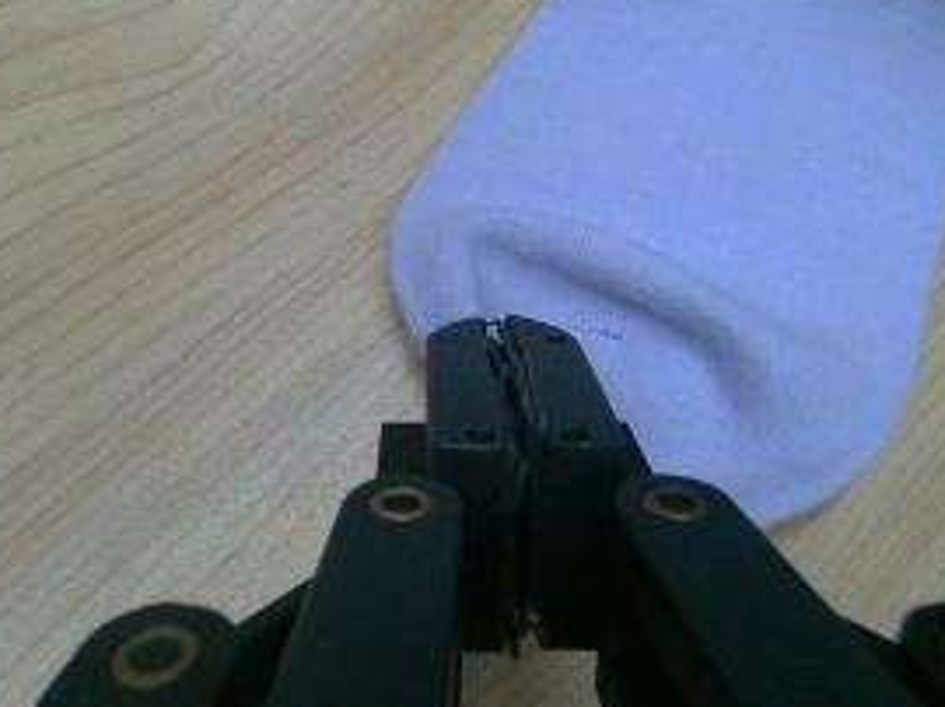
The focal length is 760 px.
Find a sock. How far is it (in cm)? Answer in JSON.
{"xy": [680, 197], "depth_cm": 12.8}
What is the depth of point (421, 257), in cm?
12.2
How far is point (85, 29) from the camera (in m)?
0.142
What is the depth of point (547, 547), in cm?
7.5
